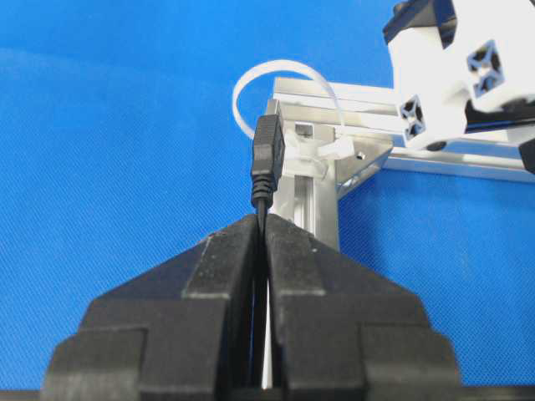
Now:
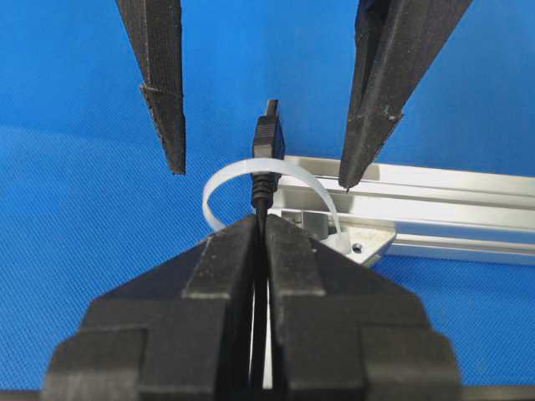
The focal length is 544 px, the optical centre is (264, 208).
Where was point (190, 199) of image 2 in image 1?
[214, 120]
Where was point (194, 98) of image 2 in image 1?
[216, 37]
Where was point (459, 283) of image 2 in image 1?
[447, 193]
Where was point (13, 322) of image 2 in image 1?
[68, 214]
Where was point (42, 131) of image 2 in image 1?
[83, 62]
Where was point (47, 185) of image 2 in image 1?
[90, 106]
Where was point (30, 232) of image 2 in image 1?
[78, 144]
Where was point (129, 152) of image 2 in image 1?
[161, 81]
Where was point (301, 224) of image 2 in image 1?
[312, 136]
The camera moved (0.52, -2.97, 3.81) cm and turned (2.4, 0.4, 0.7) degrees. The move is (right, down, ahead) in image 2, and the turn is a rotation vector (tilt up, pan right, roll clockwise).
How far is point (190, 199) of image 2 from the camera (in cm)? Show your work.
In image 1: (214, 120)
Lens distortion: small
Without the rotation = (214, 120) rotated by (-2.4, -0.4, -0.7) degrees = (210, 144)
Parallax in y = 144 - 199 = -55 px
Pixels from centre = 144 - 208 = -64 px
Depth = (focal length × move down - pixels from centre × move ahead) / parallax = (544 × (-2.97) - (-64) × 3.81) / (-55) = (-1615.68 - (-243.84)) / (-55) = -1371.84 / (-55) = 24.9 cm
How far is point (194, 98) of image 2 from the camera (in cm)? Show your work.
In image 1: (216, 37)
Lens distortion: small
Without the rotation = (216, 37) rotated by (-2.4, -0.4, -0.7) degrees = (211, 62)
Parallax in y = 62 - 98 = -36 px
Pixels from centre = 62 - 208 = -146 px
Depth = (focal length × move down - pixels from centre × move ahead) / parallax = (544 × (-2.97) - (-146) × 3.81) / (-36) = (-1615.68 - (-556.26)) / (-36) = -1059.42 / (-36) = 29.4 cm
